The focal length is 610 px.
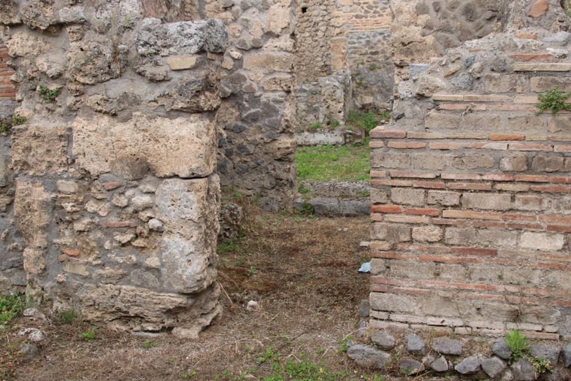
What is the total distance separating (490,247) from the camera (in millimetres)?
3796

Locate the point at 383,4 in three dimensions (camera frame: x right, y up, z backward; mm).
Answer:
(3132, 5925, -19271)

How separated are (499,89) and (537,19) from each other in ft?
4.15

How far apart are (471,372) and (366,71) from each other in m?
16.0

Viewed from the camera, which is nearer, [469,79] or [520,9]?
[469,79]

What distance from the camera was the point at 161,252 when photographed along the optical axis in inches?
167

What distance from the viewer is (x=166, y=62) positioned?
4.20 meters

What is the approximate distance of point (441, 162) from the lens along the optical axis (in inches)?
150

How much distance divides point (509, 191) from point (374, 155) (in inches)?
34.0

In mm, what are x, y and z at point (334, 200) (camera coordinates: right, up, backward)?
(661, -134, -8220)

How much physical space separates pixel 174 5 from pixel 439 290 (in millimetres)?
4857

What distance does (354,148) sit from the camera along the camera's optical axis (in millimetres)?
14040

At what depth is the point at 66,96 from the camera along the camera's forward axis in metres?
4.36

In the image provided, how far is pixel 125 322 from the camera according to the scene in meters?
4.40

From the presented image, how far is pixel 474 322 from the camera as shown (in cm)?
389

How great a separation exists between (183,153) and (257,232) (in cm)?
304

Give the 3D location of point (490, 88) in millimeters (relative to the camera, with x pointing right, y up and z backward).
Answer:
(1279, 636, -3767)

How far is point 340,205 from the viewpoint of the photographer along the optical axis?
8056mm

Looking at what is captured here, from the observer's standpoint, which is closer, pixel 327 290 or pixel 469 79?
pixel 469 79

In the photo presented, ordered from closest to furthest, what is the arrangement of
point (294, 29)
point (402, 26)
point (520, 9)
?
point (520, 9)
point (402, 26)
point (294, 29)

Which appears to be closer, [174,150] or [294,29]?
[174,150]

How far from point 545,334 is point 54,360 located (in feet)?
10.3

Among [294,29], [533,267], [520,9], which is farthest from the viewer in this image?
[294,29]
